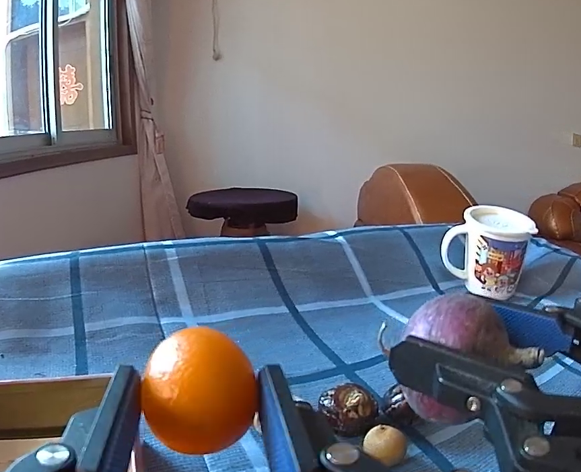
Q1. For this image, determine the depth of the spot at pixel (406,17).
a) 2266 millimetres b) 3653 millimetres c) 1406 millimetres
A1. a

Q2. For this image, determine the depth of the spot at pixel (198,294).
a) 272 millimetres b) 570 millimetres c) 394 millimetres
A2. c

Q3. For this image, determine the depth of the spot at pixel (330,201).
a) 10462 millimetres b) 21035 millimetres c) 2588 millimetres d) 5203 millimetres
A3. c

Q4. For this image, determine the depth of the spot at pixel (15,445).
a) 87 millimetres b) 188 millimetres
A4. b

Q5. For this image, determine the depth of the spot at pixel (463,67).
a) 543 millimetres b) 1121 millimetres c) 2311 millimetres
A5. c

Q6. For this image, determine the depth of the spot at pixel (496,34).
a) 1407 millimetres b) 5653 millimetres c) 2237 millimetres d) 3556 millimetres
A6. c

